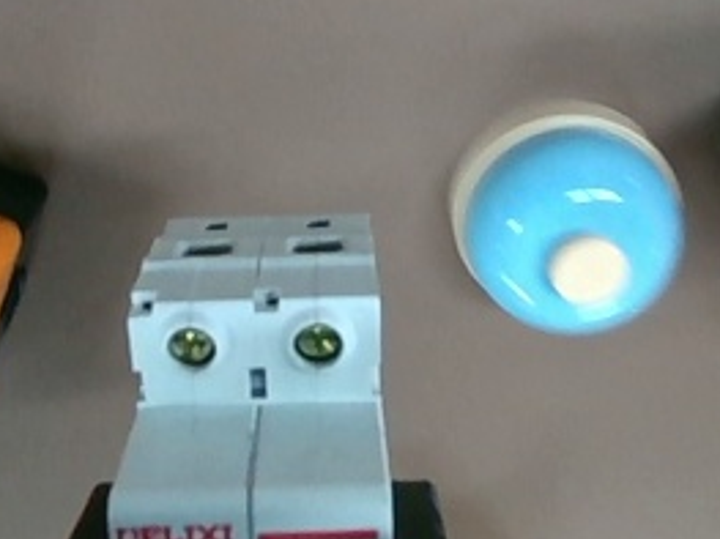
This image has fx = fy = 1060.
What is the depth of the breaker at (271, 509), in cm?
13.7
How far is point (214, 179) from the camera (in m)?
0.309
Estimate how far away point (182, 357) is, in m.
0.155
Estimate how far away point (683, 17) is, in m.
0.289
